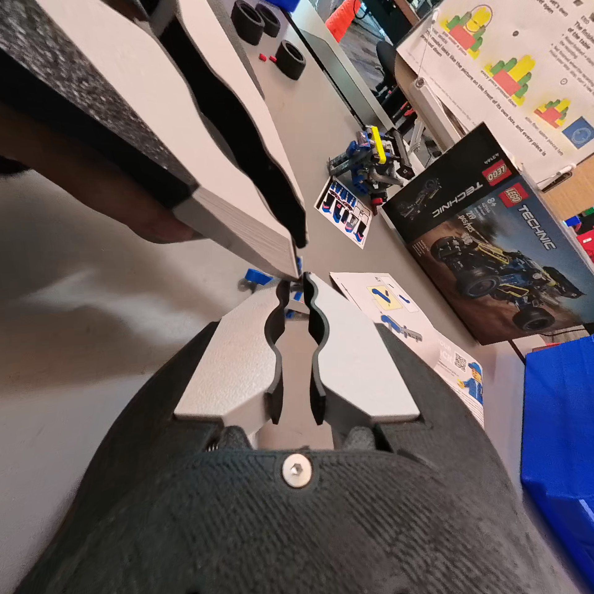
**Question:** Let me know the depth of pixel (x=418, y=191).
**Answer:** 32.9 centimeters

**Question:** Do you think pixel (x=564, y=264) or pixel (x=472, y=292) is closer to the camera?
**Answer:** pixel (x=564, y=264)

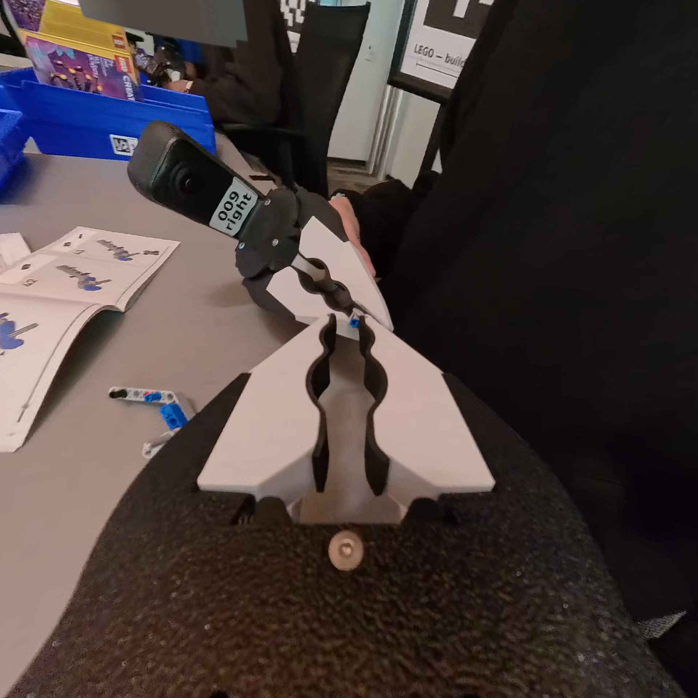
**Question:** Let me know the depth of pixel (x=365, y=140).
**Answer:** 367.8 centimeters

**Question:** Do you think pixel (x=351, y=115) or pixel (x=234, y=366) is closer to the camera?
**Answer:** pixel (x=234, y=366)

